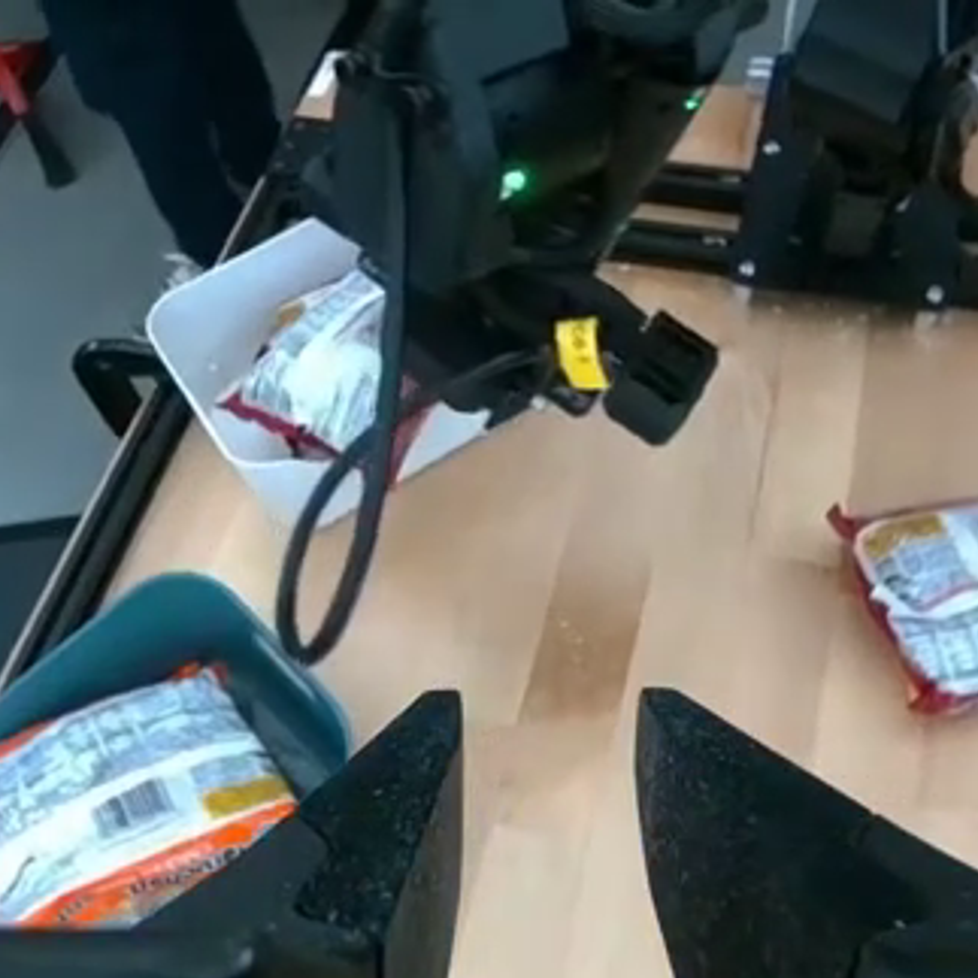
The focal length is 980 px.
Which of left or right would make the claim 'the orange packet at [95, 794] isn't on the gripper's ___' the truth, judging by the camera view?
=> Right.
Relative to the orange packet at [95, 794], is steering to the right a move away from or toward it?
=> Away from.
